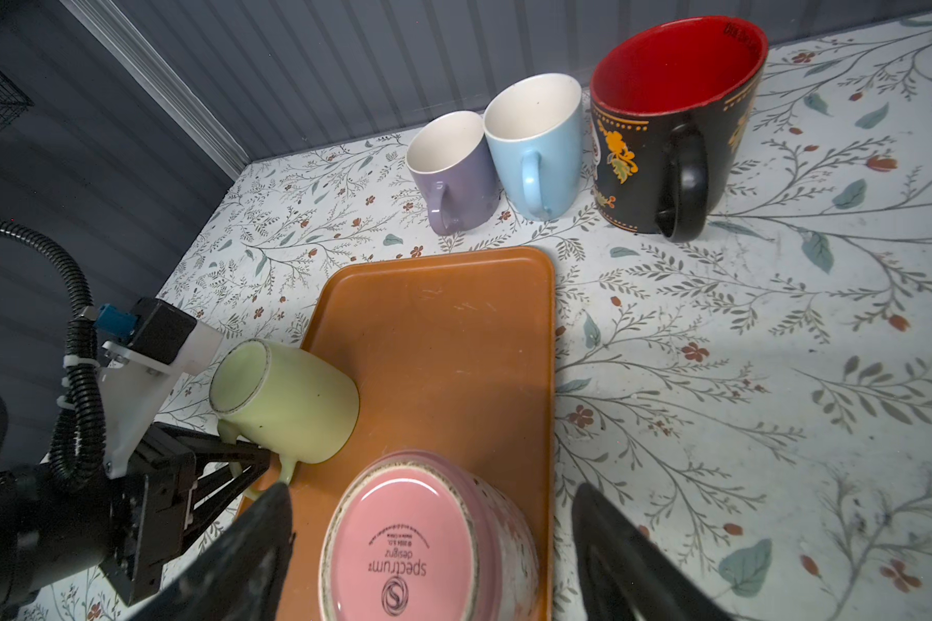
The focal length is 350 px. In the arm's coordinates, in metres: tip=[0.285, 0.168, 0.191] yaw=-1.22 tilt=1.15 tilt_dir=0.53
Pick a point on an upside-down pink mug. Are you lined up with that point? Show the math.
Upside-down pink mug: at (410, 542)
Where the gripper would land if lowered vertically: (489, 529)
Gap right in the image ≈ -0.034 m
Gap up in the image ≈ -0.003 m
Image right, in the arm's axes = (cos(yaw), sin(yaw)) = (cos(-1.22), sin(-1.22)) = (0.344, -0.939)
Image up, in the arm's axes = (-sin(yaw), cos(yaw)) = (0.939, 0.344)
Move = gap right · image right + gap up · image up = -0.034 · (0.344, -0.939) + (-0.003) · (0.939, 0.344) = (-0.015, 0.031) m
Target = tip + move = (0.285, 0.168) + (-0.015, 0.031) = (0.270, 0.199) m
Length of the move = √((-0.015)² + 0.031²) = 0.034 m
Lined up (within 0.02 m)? 0.034 ≥ 0.02, so no
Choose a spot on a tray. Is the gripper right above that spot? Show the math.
Tray: at (437, 333)
Where the gripper would land if lowered vertically: (489, 529)
Gap right in the image ≈ -0.060 m
Gap up in the image ≈ 0.166 m
Image right, in the arm's axes = (cos(yaw), sin(yaw)) = (cos(-1.22), sin(-1.22)) = (0.344, -0.939)
Image up, in the arm's axes = (-sin(yaw), cos(yaw)) = (0.939, 0.344)
Move = gap right · image right + gap up · image up = -0.060 · (0.344, -0.939) + 0.166 · (0.939, 0.344) = (0.135, 0.113) m
Target = tip + move = (0.285, 0.168) + (0.135, 0.113) = (0.420, 0.281) m
Length of the move = √(0.135² + 0.113²) = 0.176 m
Lined up (within 0.02 m)? 0.176 ≥ 0.02, so no
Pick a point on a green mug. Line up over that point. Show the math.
Green mug: at (286, 397)
Where the gripper would land if lowered vertically: (489, 529)
Gap right in the image ≈ -0.156 m
Gap up in the image ≈ 0.091 m
Image right, in the arm's axes = (cos(yaw), sin(yaw)) = (cos(-1.22), sin(-1.22)) = (0.344, -0.939)
Image up, in the arm's axes = (-sin(yaw), cos(yaw)) = (0.939, 0.344)
Move = gap right · image right + gap up · image up = -0.156 · (0.344, -0.939) + 0.091 · (0.939, 0.344) = (0.032, 0.178) m
Target = tip + move = (0.285, 0.168) + (0.032, 0.178) = (0.317, 0.346) m
Length of the move = √(0.032² + 0.178²) = 0.181 m
Lined up to begin with (within 0.02 m)? 0.181 ≥ 0.02, so no
